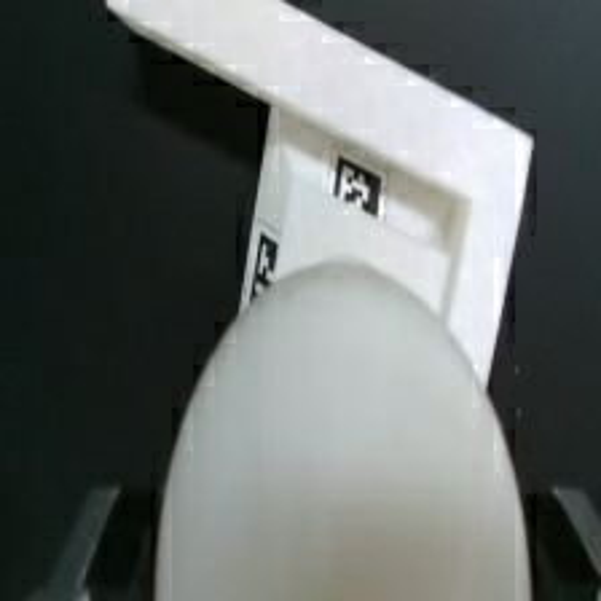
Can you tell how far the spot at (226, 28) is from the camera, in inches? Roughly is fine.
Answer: 7 in
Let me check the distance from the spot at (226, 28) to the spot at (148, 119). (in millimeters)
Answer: 55 mm
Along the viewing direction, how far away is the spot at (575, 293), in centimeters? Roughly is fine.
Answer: 20 cm
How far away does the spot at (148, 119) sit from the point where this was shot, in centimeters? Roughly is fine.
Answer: 20 cm
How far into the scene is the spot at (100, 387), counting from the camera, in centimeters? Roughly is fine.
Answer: 21 cm
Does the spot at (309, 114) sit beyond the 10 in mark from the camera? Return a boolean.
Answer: false
